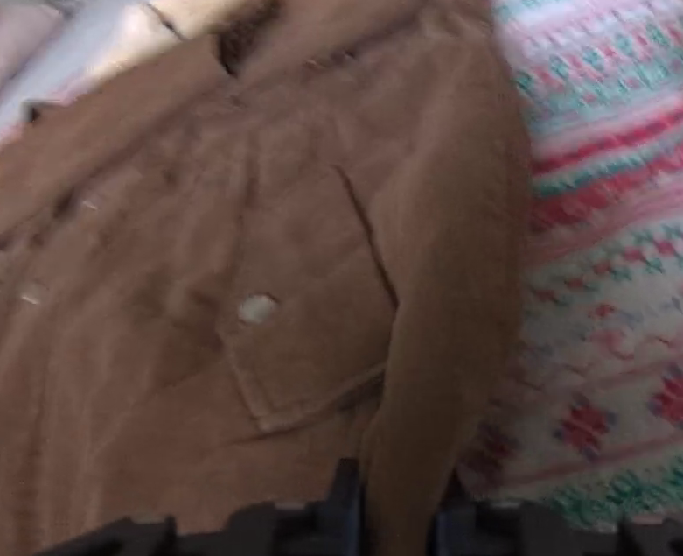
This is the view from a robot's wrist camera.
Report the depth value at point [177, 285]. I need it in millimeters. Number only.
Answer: 294
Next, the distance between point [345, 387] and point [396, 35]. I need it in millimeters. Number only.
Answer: 247
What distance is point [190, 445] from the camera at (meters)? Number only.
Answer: 0.224
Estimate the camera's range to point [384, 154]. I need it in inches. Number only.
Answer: 11.3
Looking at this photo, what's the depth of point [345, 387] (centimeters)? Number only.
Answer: 20.8
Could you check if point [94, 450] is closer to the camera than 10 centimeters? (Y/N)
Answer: N
